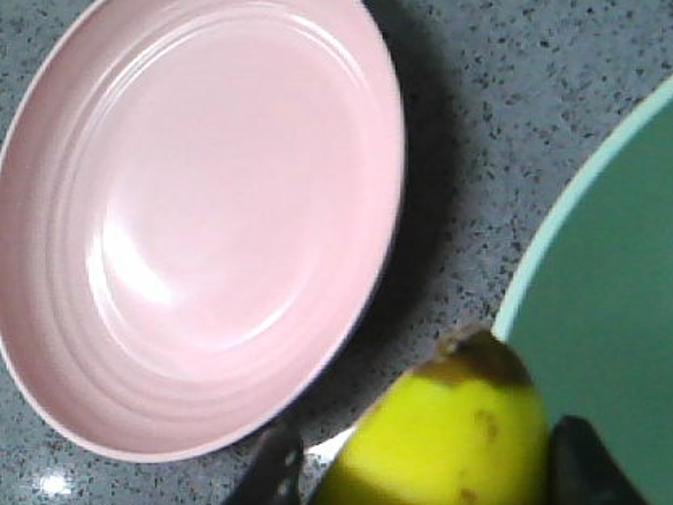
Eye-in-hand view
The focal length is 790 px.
viewer distance to point (491,189) (centimetres)	26
point (60,97) distance from lens (centimetres)	35
far object point (431,338) vs point (152,154)	point (152,154)
